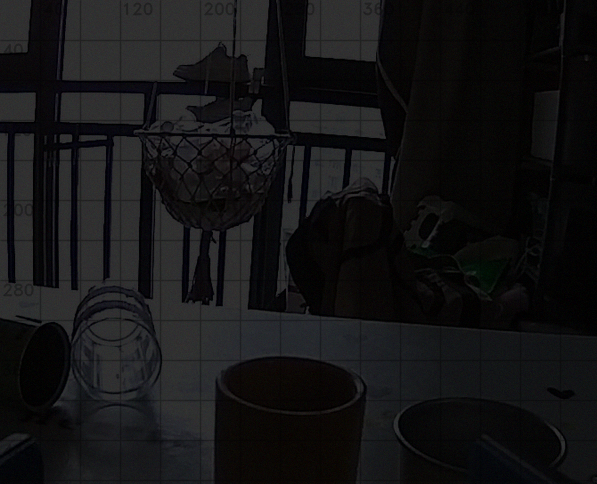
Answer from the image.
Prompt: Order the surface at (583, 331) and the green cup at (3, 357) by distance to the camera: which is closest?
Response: green cup at (3, 357)

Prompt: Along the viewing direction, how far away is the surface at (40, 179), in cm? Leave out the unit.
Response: 236.1

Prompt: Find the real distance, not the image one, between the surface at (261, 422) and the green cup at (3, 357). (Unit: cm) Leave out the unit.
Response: 28.3

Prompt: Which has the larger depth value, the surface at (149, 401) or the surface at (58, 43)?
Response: surface at (58, 43)

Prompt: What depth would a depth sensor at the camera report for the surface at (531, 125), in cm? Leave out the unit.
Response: 183.6

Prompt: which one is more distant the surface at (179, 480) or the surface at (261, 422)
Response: surface at (179, 480)

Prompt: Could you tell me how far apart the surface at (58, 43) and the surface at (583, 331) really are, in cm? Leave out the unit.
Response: 201.7

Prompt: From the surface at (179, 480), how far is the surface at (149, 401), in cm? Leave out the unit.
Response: 13.0

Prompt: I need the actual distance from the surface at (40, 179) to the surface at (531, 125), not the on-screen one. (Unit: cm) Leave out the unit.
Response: 173.2

